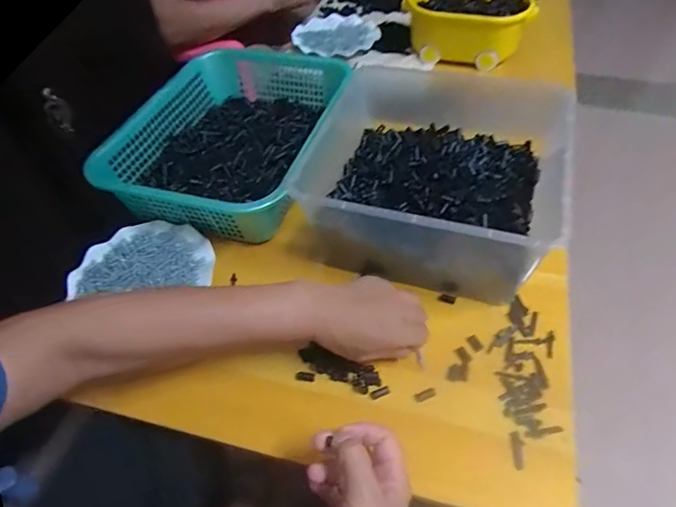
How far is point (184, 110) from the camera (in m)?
0.69
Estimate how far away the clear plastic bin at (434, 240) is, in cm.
65.3
